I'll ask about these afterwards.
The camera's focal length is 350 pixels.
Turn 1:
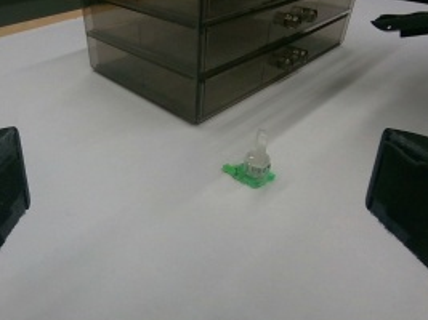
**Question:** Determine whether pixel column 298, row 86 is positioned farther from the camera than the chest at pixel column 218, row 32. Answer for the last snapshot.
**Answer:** Yes

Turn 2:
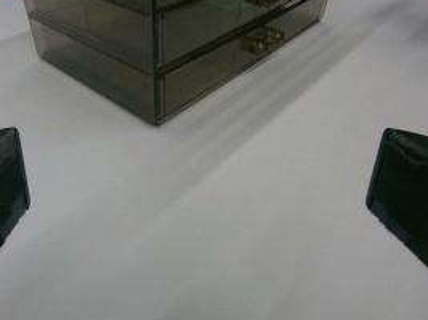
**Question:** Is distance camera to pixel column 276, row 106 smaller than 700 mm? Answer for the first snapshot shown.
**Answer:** Yes

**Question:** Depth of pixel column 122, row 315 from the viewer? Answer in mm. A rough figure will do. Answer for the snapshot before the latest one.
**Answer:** ~140 mm

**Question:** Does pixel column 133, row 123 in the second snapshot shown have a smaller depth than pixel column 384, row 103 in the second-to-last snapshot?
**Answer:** Yes

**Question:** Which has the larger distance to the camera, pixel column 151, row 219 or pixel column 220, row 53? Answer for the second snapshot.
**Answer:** Pixel column 220, row 53

